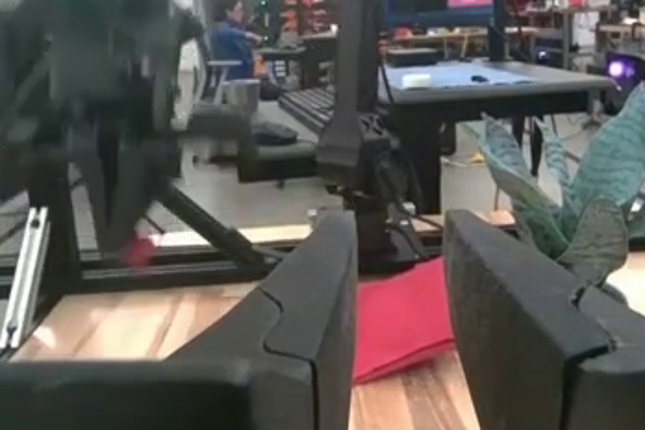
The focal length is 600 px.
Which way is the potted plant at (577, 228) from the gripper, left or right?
Right
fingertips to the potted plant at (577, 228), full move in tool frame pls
0.161 metres to the right, then 0.168 metres down, then 0.292 metres forward
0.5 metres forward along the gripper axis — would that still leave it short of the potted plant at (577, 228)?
No
